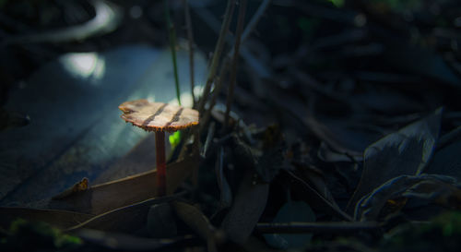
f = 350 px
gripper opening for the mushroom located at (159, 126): 3 cm
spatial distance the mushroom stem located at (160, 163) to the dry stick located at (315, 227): 6 cm
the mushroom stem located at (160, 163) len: 3 cm
